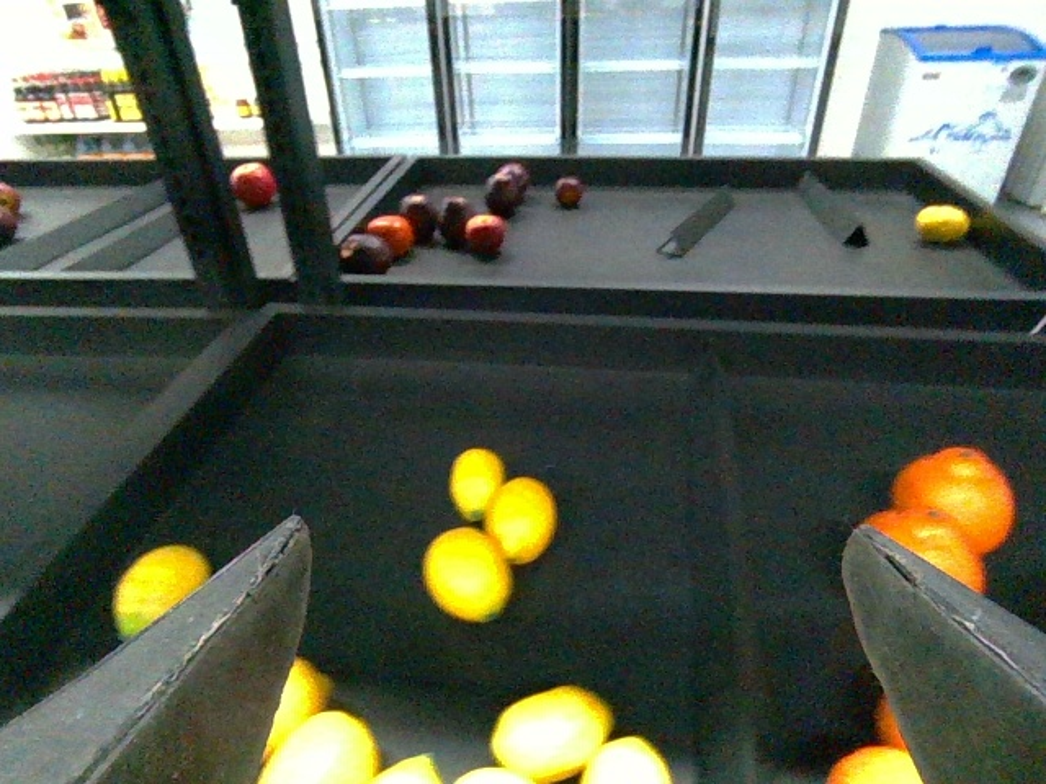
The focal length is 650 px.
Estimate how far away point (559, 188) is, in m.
1.479
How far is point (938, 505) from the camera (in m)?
0.566
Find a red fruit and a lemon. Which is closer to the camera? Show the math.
Red fruit: at (484, 229), depth ≈ 121.2 cm
Lemon: at (169, 572), depth ≈ 54.7 cm
Compare the depths: 54.7 < 121.2
Closer to the camera: lemon
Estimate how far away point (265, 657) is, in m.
0.084
